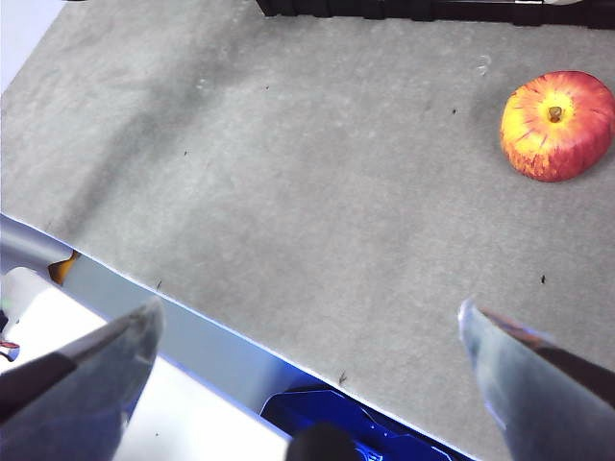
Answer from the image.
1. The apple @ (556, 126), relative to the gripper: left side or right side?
right
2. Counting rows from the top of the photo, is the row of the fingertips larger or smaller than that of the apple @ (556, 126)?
larger
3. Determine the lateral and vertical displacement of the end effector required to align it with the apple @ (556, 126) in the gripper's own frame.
right by 15.7 cm / up by 3.3 cm
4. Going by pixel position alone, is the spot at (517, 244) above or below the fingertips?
above
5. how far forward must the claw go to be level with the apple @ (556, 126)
roughly 17.2 cm
